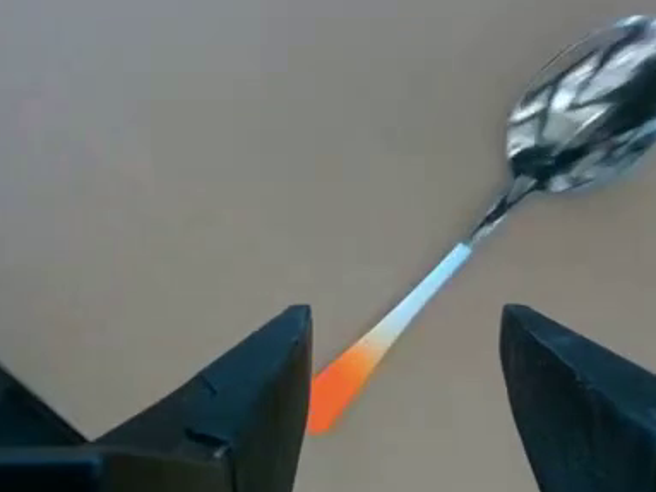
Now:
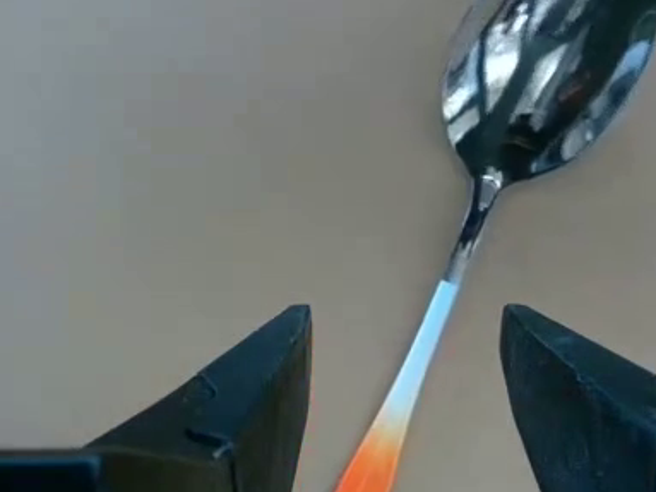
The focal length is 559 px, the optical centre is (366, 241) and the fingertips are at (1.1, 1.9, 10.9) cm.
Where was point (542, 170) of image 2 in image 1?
[566, 188]
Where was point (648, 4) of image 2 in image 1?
out of view
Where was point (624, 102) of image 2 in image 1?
[645, 152]
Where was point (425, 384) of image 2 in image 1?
[419, 316]
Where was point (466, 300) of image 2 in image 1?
[474, 265]
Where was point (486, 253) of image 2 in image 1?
[501, 234]
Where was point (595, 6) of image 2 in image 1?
[637, 82]
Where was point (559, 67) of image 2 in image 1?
[600, 117]
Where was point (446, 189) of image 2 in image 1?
[488, 182]
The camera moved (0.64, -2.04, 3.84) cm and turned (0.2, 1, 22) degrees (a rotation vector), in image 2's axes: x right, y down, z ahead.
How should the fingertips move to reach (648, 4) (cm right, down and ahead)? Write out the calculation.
In image 1: out of view, so can't triangulate
Depth ~ 10.8 cm
Right of the camera = (x - centre x) * depth / focal length = (648 - 366) * 10.8 / 559 = 5.4 cm
Down from the camera = (y - centre y) * depth / focal length = (4 - 241) * 10.8 / 559 = -4.6 cm
Offset = (right, down, depth) - fingertips = (5.4, -4.6, 10.8) - (1.1, 1.9, 10.9) = (4.3, -6.5, -0.1) cm
Would the fingertips close on that exact spot? no
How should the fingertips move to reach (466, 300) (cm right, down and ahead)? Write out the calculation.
In image 1: (474, 265)
Lens distortion: small
Corrected for the turn = (474, 265) rotated by (-0.2, -1, -22) degrees = (466, 227)
Parallax in y = 227 - 300 = -73 px
Pixels from centre = 227 - 241 = -14 px
Depth = (focal length * move down - pixels from centre * move ahead) / parallax = (559 * (-2.04) - (-14) * 3.84) / (-73) = (-1140.36 - (-53.76)) / (-73) = -1086.6 / (-73) = 14.9 cm
Right of the camera = (x - centre x) * depth / focal length = (466 - 366) * 14.9 / 559 = 2.7 cm
Down from the camera = (y - centre y) * depth / focal length = (300 - 241) * 14.9 / 559 = 1.6 cm
Offset = (right, down, depth) - fingertips = (2.7, 1.6, 14.9) - (1.1, 1.9, 10.9) = (1.6, -0.3, 4.0) cm
Would the fingertips close on that exact spot? no
